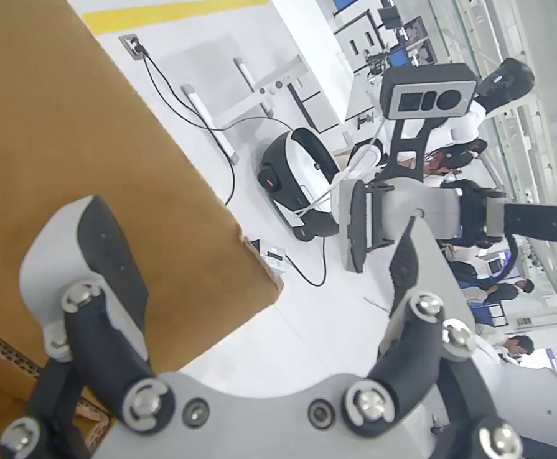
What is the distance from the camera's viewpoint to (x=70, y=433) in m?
0.073

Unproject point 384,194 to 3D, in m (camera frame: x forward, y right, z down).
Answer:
(0.227, 0.079, -0.026)

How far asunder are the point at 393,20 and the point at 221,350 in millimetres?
5499

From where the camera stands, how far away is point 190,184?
0.387 ft

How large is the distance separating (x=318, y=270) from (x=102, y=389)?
2144mm

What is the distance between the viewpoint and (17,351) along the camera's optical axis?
0.431 ft

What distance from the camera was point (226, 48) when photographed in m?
2.037

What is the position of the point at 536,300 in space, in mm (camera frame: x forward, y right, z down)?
(6348, 5370, 1500)

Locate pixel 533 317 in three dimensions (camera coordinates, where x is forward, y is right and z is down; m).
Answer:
(6.217, 5.185, 1.809)

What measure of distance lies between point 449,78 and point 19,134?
268mm

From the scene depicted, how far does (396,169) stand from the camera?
0.294 m

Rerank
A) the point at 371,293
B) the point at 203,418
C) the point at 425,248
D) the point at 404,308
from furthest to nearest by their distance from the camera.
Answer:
the point at 371,293 > the point at 425,248 > the point at 404,308 > the point at 203,418

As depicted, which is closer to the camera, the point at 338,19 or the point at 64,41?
the point at 64,41

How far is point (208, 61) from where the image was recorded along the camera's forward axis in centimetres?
180.6

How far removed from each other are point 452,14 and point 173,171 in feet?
24.463

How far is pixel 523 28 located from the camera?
196.28 inches

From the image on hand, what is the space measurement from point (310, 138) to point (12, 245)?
76.29 inches

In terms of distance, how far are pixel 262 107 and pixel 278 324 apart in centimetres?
152.2

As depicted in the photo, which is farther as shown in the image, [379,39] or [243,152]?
[379,39]

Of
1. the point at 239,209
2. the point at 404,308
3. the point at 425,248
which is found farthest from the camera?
the point at 239,209

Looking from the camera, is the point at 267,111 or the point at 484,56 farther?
the point at 484,56

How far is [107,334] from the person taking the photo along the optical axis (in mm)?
71

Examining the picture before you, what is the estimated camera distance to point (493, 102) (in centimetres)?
149.6
